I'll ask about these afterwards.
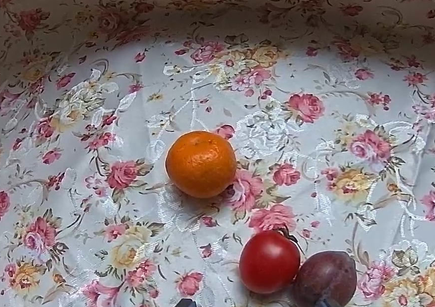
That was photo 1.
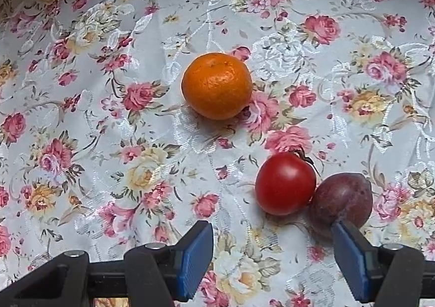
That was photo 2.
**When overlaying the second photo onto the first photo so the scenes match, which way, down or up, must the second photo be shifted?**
down

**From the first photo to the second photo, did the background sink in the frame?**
no

